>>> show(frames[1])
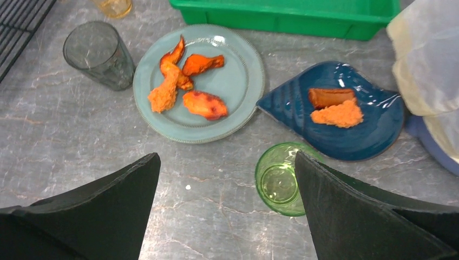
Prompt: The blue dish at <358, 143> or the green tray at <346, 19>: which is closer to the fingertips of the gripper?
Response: The blue dish.

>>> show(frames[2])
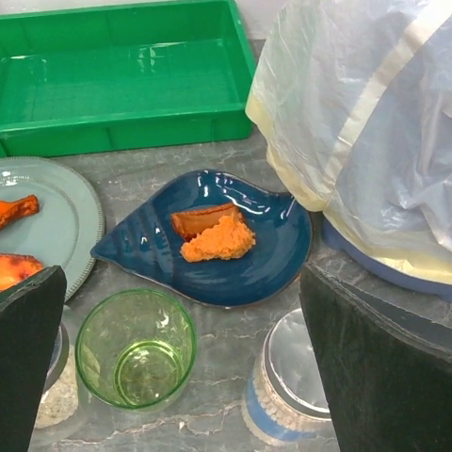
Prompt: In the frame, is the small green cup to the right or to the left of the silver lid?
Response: Left.

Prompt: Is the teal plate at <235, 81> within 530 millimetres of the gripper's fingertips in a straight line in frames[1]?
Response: Yes.

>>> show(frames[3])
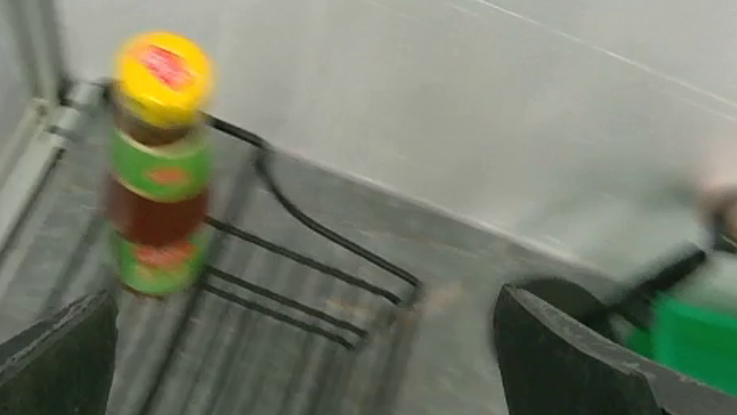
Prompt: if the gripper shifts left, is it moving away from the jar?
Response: No.

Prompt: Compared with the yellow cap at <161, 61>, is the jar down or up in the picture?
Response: Down.

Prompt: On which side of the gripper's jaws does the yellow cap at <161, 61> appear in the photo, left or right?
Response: Left.

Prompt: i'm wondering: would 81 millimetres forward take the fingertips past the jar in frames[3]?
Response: No.

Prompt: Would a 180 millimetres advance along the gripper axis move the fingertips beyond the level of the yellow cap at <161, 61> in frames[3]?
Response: Yes.

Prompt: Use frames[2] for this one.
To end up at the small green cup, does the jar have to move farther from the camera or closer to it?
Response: Farther.

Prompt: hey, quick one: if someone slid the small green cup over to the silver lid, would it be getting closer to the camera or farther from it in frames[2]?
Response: Closer.

